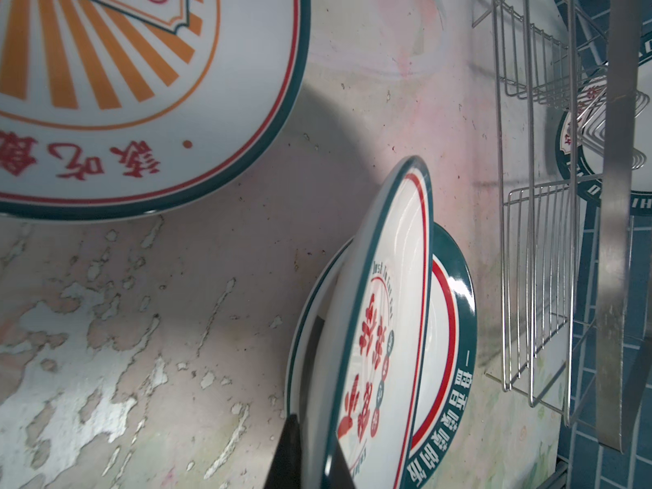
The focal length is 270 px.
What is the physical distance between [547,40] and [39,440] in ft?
2.076

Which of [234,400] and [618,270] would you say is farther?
[618,270]

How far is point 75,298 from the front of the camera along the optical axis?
10.7 cm

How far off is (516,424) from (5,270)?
0.577 metres

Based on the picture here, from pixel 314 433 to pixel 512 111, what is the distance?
42.6 cm

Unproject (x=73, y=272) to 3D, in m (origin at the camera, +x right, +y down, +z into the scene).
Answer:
(-0.107, 0.011, 0.107)

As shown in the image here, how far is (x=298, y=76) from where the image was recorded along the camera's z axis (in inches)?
4.99

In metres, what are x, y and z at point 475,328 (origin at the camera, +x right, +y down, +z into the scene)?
(0.135, 0.073, 0.256)

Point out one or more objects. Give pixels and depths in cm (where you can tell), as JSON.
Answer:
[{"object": "teal-banded plate", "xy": [454, 338], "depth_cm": 24.6}, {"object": "red-character plate", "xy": [382, 296]}]

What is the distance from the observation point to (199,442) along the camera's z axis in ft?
0.447

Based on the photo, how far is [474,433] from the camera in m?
0.334

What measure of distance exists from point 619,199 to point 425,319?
156 mm

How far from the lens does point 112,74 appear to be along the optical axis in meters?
0.094

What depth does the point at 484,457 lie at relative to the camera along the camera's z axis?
35.5cm

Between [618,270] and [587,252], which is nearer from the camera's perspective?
[618,270]

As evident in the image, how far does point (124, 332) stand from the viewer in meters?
0.117

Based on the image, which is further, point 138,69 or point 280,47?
point 280,47

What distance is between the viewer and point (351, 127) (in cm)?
20.4
